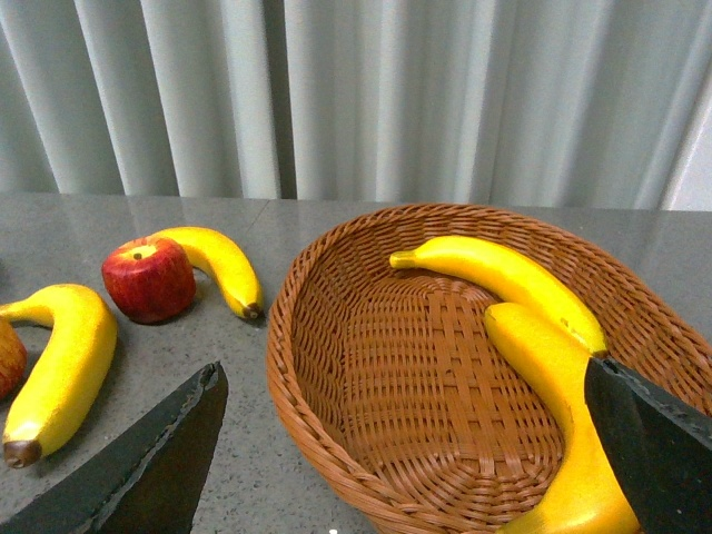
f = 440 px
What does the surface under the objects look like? A flat, speckled grey tabletop
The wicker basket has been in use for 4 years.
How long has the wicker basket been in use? 4 years
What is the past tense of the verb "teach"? Taught
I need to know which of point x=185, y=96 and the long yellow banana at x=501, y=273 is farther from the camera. point x=185, y=96
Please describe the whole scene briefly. A large round brown wicker basket sits on a grey surface with yellow bananas inside it. More bananas and red, apple-like fruit lie to the left of the basket. Pale vertical folds hang behind, and dark gripper fingers show at the lower edges.
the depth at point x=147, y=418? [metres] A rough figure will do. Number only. 0.08
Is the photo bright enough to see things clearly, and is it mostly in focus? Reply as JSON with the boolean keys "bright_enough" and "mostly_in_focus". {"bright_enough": true, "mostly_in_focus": true}
